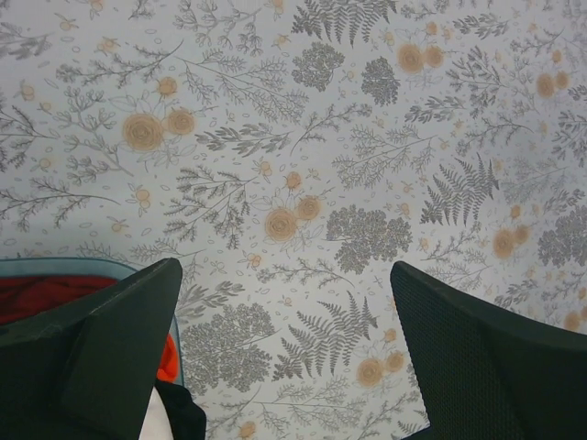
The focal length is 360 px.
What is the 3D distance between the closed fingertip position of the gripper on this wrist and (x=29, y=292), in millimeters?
246

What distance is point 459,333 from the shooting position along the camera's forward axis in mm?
89

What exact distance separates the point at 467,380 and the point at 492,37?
605 mm

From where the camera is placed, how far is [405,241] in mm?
492

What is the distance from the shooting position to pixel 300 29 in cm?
42.8

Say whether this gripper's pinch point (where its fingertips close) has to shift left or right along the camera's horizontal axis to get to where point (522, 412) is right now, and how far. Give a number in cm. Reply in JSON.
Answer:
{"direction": "right", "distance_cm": 4.5}

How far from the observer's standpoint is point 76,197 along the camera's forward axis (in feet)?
1.173

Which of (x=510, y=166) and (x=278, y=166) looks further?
(x=510, y=166)

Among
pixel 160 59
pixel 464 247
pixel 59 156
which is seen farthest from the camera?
pixel 464 247

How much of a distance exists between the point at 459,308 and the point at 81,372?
92 millimetres

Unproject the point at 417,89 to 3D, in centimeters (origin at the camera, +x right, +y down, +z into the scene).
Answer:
(17.9, -18.3, 48.8)

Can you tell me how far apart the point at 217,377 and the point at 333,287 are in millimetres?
175

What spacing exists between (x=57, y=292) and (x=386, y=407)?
1.417 feet

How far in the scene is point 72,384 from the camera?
0.077 meters

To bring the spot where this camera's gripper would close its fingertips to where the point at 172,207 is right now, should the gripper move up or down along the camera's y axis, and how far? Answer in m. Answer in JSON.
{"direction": "up", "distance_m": 0.035}

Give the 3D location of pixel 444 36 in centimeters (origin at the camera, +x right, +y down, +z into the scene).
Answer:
(22.2, -26.3, 49.9)

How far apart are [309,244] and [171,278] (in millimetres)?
313

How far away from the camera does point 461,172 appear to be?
520mm

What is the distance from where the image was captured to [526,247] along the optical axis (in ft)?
1.874

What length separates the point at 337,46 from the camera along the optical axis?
44.5 centimetres

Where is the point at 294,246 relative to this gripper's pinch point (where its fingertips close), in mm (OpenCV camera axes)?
(12, 10, 288)

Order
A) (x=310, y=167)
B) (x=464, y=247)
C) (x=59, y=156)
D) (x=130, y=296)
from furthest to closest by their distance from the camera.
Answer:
(x=464, y=247)
(x=310, y=167)
(x=59, y=156)
(x=130, y=296)

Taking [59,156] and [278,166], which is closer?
[59,156]

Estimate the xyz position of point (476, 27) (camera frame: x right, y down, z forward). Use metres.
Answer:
(0.277, -0.285, 0.518)

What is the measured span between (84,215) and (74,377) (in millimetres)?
327

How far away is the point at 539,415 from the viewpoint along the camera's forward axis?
63 millimetres
